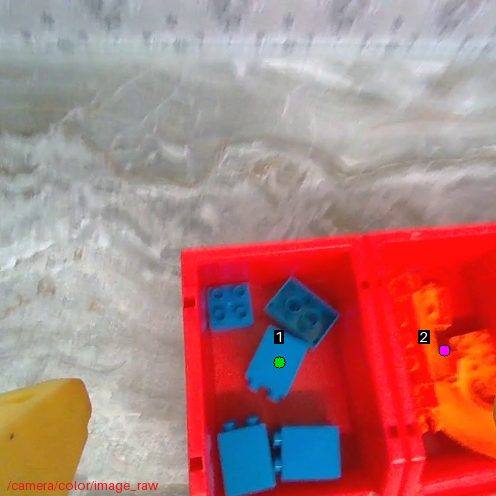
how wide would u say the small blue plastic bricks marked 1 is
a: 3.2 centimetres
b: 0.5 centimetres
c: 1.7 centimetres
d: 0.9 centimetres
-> a: 3.2 centimetres
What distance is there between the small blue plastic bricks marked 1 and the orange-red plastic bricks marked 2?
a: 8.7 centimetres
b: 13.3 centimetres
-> b: 13.3 centimetres
